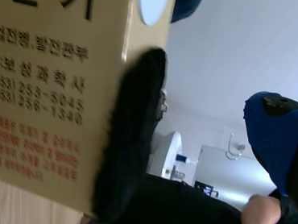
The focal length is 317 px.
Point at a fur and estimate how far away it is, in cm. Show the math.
Pixel: (133, 136)
Endpoints: (108, 223), (151, 49)
Apparent size = √((151 − 108)² + (223 − 49)²) = 179 px
Actual size ≈ 10.1 cm
Distance = focal length × actual size / apparent size = 317 × 10.1 / 179 = 17.9 cm
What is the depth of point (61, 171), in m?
0.175
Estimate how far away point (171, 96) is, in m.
2.408
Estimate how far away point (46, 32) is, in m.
0.149
